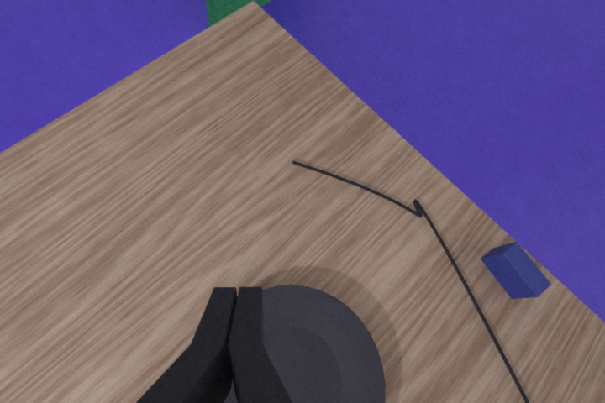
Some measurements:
Side offset from my fingertips to the block? I need it in m. Digits only. Positive means right.
0.254
Report the distance the plate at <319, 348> lies ahead of the fingertips along the gripper's heading. I need it in m. Digits only.
0.133
Vertically, in the gripper's view, how far is the plate from the jaws' center line? I need it in m. Digits only. Use signs: + is down.
0.178
Before approaching the point at <518, 343>, how far must I move horizontally and vertically to be lined up? I need it in m. Digits only. Count right and down as positive.
(0.264, 0.201)
From the tips of the fingers, how far is it to the point at <292, 302>? I need it in m. Digits only.
0.209
